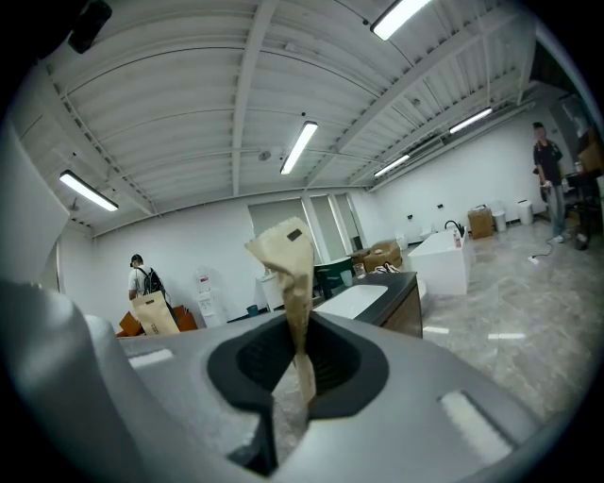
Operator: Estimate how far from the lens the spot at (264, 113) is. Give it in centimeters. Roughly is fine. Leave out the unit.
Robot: 146
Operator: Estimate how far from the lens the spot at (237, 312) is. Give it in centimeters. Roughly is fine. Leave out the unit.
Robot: 273
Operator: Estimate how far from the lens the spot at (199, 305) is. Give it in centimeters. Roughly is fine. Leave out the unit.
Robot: 220
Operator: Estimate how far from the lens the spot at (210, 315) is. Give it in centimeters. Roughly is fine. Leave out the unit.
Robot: 222
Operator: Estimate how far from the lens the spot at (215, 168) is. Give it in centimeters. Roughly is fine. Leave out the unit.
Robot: 216
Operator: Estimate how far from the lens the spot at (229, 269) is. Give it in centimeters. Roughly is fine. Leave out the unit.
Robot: 286
